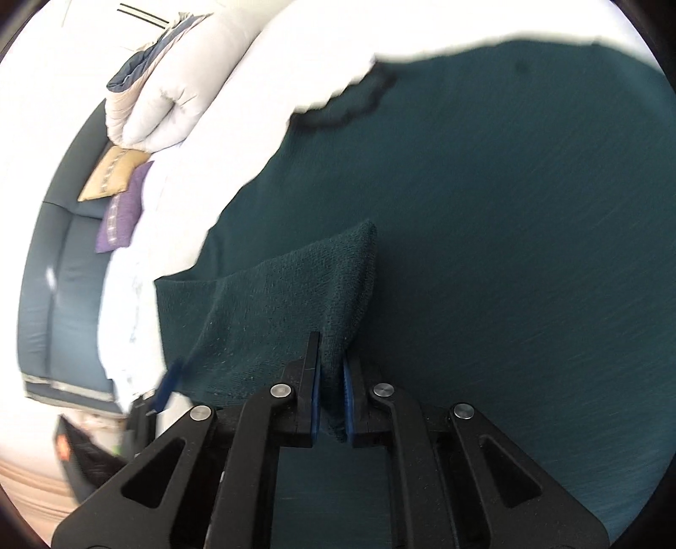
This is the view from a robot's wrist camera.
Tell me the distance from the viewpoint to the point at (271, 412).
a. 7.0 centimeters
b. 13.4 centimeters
a.
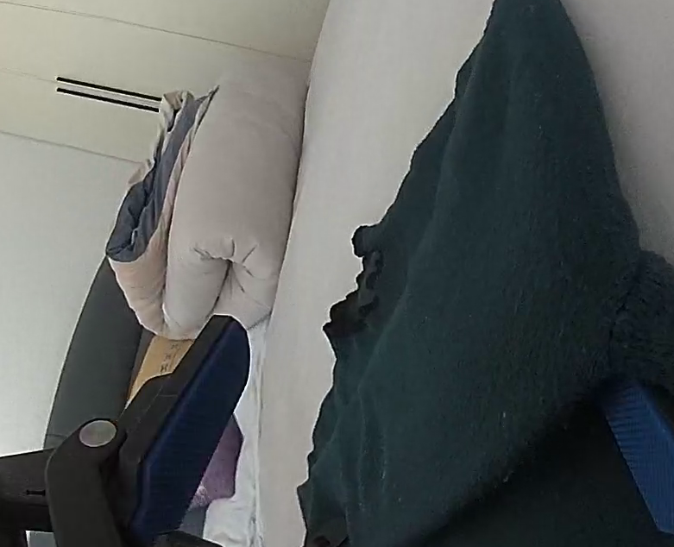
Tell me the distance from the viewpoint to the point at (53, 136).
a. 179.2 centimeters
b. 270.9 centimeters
b.
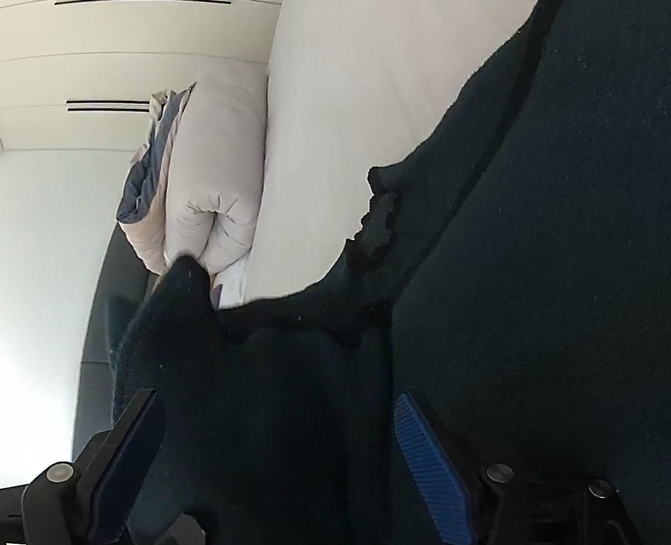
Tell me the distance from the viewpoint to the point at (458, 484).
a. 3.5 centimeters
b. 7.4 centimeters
b.
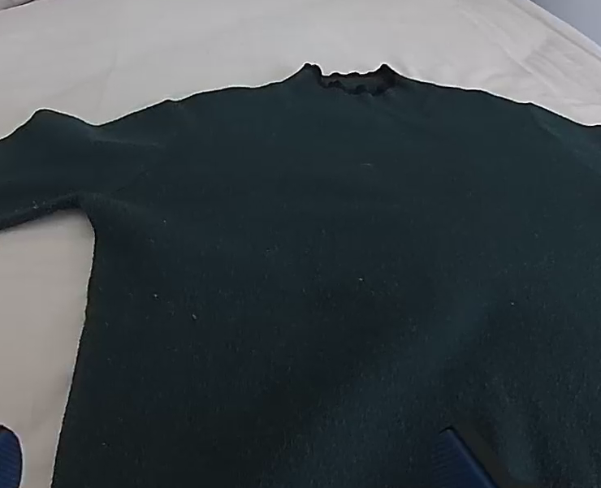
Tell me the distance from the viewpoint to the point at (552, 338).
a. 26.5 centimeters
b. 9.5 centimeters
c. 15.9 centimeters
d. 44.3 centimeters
a.
